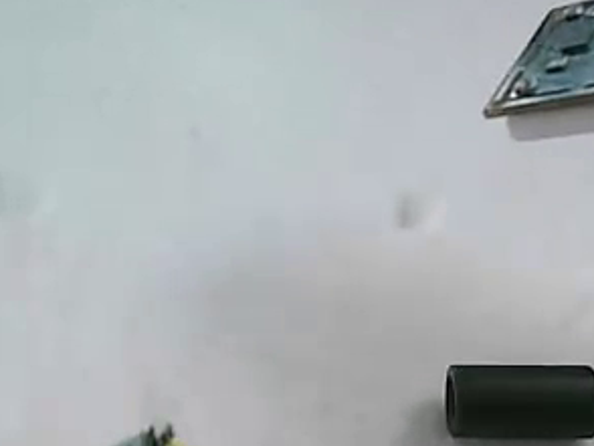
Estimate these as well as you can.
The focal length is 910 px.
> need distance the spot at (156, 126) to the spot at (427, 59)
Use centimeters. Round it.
11 cm
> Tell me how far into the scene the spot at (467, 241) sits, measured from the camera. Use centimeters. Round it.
29 cm
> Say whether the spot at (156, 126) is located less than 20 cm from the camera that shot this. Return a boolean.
False
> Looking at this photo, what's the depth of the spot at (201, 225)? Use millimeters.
307 mm
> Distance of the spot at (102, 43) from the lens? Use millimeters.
388 mm
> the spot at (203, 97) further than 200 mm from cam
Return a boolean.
True
